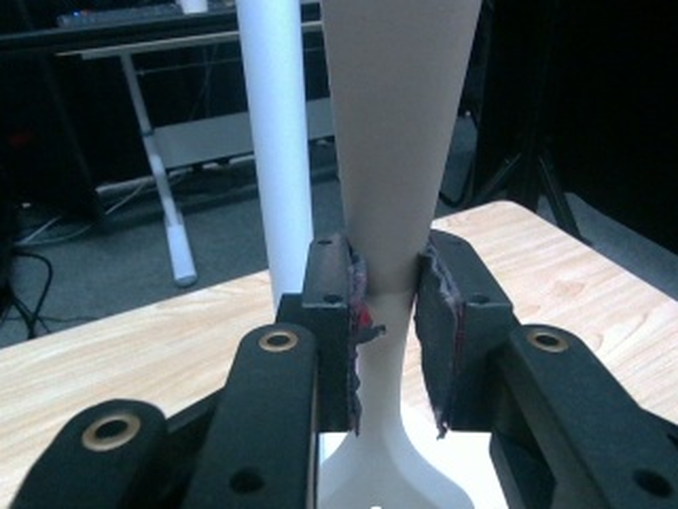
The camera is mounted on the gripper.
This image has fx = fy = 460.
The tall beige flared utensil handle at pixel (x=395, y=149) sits 7.5 cm from the camera.
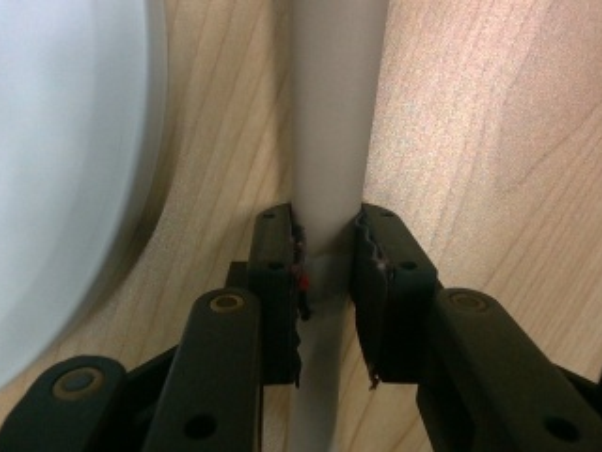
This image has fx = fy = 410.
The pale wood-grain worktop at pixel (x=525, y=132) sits 10.6 cm from the camera.
